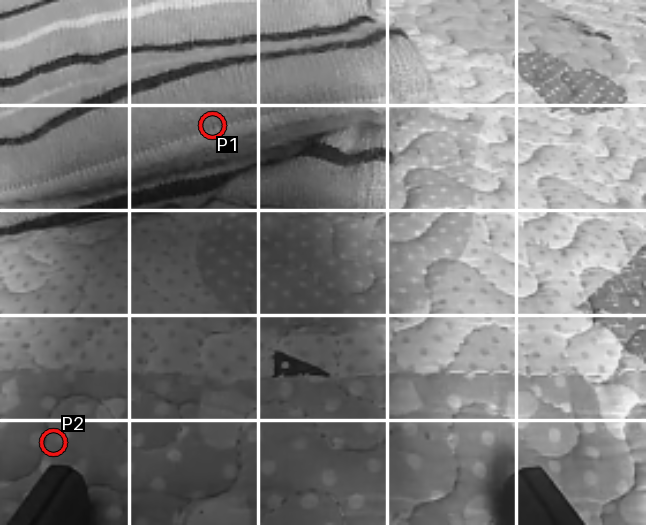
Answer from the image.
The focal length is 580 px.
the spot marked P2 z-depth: 119 mm.
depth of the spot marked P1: 145 mm.
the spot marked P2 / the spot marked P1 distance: 88 mm.
